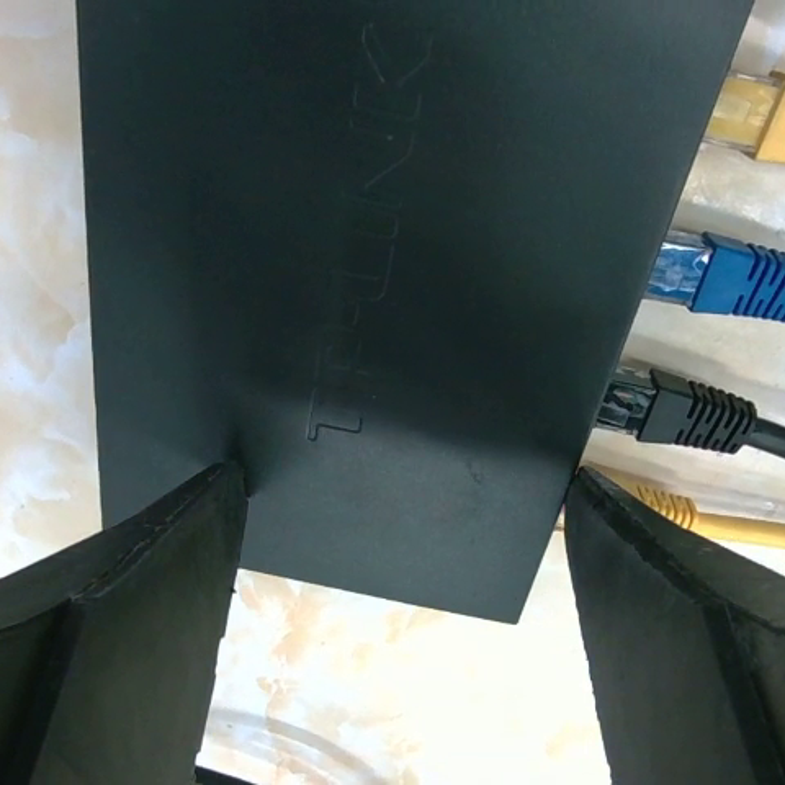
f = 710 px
Where does the yellow plug located at <782, 118> sit laterally compared with the fingertips, in meters? A rough figure will do. Tell me briefly. Answer: Should be 0.06 meters to the right.
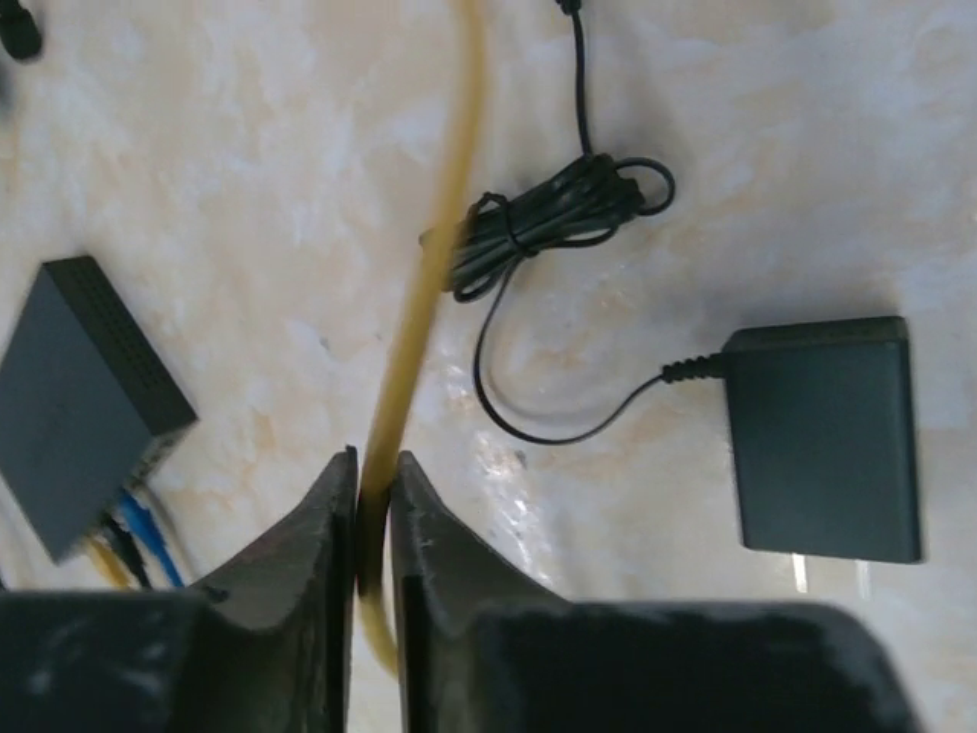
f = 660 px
Where does the black plug located at <22, 41> sit laterally compared with the fingertips, in meters? A rough figure will do. Tell me briefly. Answer: Should be 0.16 meters to the left.
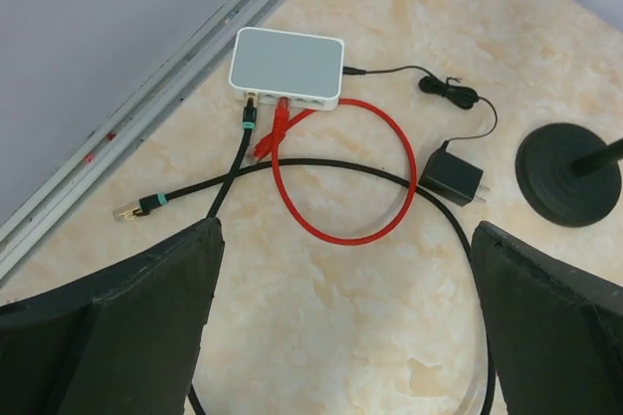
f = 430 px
Where does the black plug located at <451, 178> sit laterally compared with the fingertips, in meters? A rough figure will do. Tell me briefly. Answer: Should be 0.10 meters to the right.
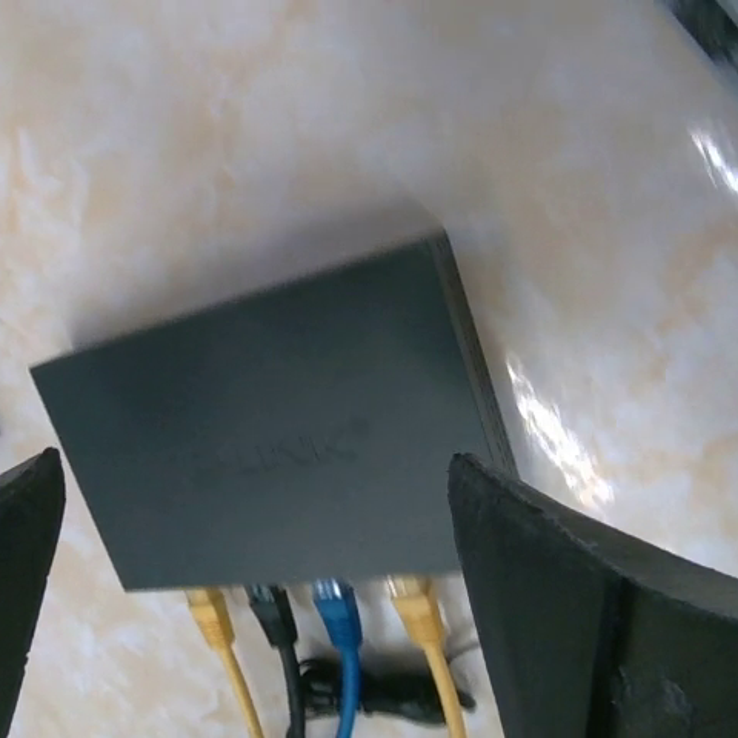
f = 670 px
Where does the yellow plug located at <206, 600> sit laterally compared with the fingertips, in meters? A rough figure will do. Tell me briefly. Answer: Should be 0.02 meters to the left.
